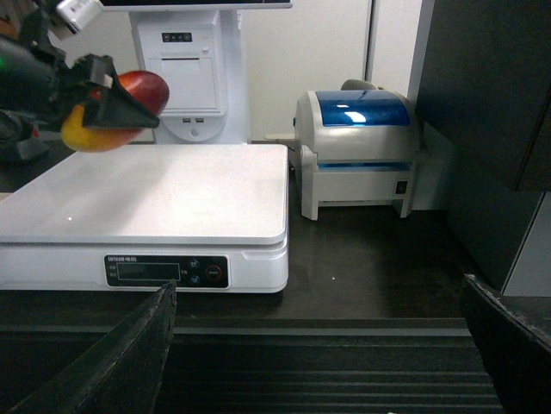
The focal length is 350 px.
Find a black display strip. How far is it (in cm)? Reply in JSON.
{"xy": [133, 271], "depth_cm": 36.7}
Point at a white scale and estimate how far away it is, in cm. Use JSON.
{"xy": [133, 217], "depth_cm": 38.7}
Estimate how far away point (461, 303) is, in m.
0.100
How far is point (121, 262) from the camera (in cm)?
36.5
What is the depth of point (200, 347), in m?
0.387
